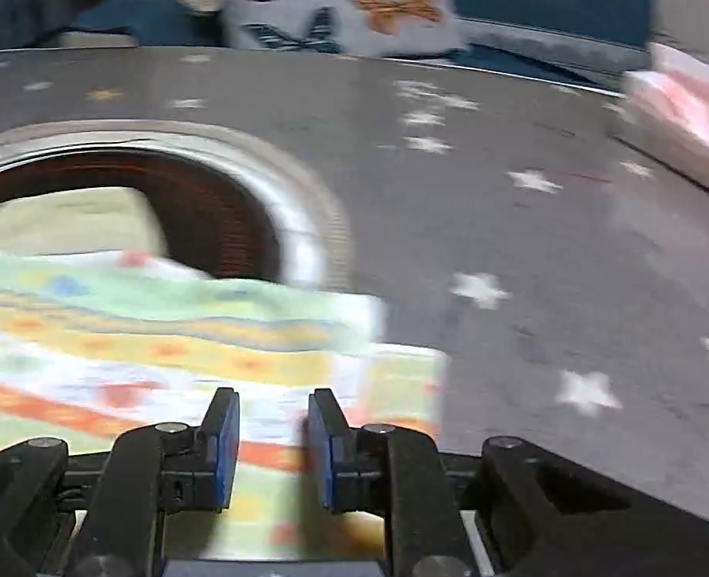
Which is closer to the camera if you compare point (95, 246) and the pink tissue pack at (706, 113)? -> point (95, 246)
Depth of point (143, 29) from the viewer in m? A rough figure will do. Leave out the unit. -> 1.13
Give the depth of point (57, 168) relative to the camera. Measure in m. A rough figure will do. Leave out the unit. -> 0.31
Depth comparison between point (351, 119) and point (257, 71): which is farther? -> point (257, 71)
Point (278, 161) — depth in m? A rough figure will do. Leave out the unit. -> 0.33
